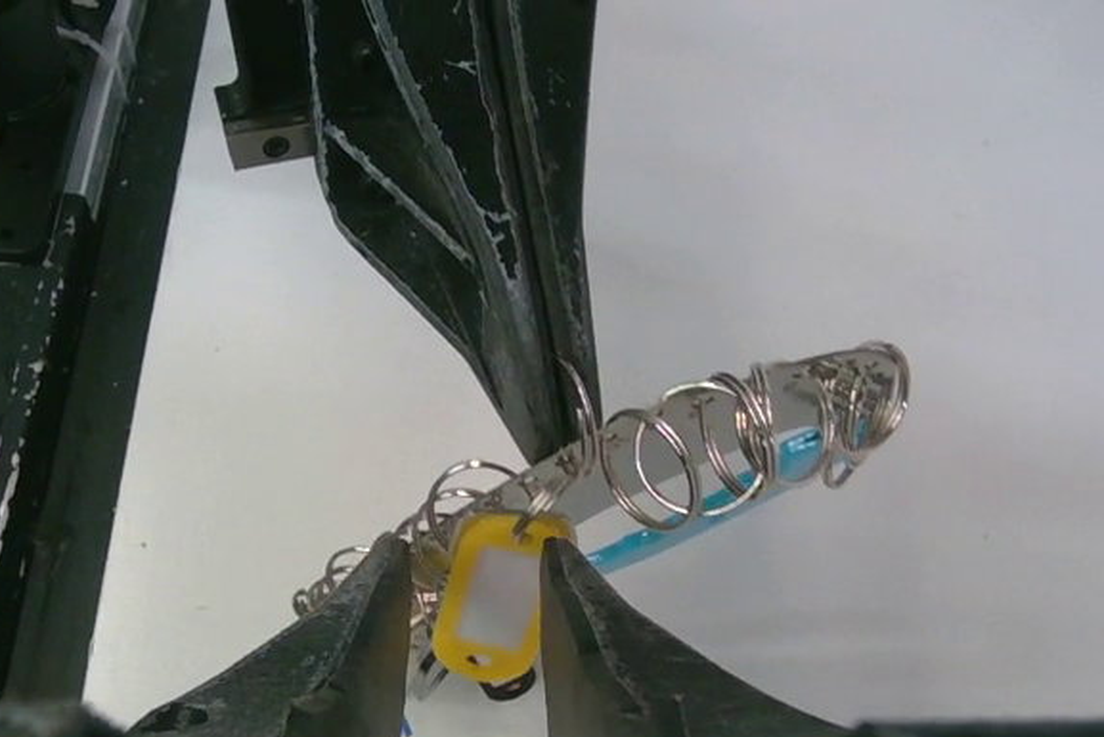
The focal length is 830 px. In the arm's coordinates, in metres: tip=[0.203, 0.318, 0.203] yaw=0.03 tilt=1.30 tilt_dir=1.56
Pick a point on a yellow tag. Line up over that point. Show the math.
Yellow tag: pixel (485, 640)
Going straight down, the gripper lands at: (469, 565)
Offset right in the image ~ 0.006 m
Offset up in the image ~ -0.011 m
Image right, in the arm's axes = (cos(yaw), sin(yaw)) = (cos(0.03), sin(0.03)) = (1.000, 0.030)
Image up, in the arm's axes = (-sin(yaw), cos(yaw)) = (-0.030, 1.000)
Move = offset right * image right + offset up * image up = 0.006 * (1.000, 0.030) + (-0.011) * (-0.030, 1.000) = (0.006, -0.011) m
Goal = tip + move = (0.203, 0.318) + (0.006, -0.011) = (0.209, 0.307) m
Distance to move = sqrt(0.006**2 + (-0.011)**2) = 0.013 m
Lined up before moving (within 0.02 m)? 0.013 < 0.02, so yes
